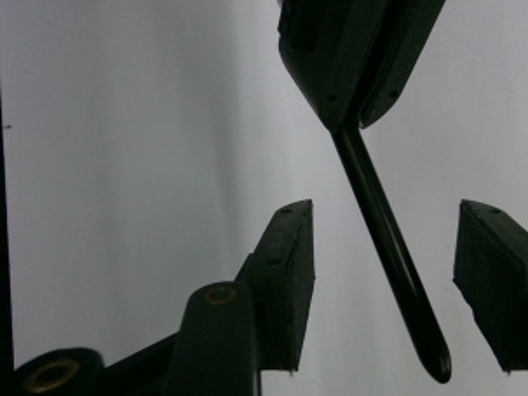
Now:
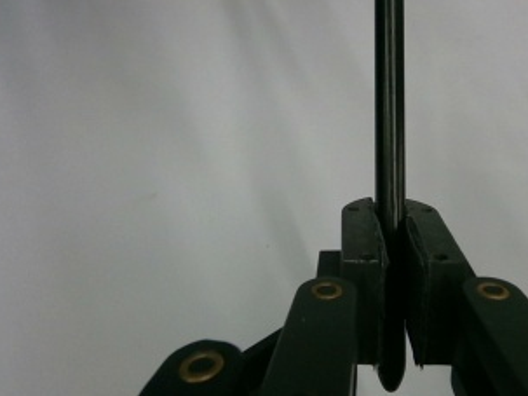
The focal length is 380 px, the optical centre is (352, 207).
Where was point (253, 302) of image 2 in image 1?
hidden
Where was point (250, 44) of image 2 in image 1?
hidden
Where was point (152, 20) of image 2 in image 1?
out of view
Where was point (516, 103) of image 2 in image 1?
out of view
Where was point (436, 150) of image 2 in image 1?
[461, 191]
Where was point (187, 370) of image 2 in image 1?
on the gripper
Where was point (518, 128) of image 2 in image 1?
out of view
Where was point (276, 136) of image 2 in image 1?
hidden
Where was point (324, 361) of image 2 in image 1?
on the gripper
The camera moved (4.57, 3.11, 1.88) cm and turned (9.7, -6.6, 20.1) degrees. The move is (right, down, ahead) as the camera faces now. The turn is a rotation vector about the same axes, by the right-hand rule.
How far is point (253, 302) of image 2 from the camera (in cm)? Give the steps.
Same point in image 1: hidden, so can't triangulate
Depth by eye ≈ 15.3 cm
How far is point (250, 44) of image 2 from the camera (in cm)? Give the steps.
Same point in image 1: hidden, so can't triangulate
Depth by eye ≈ 19.7 cm
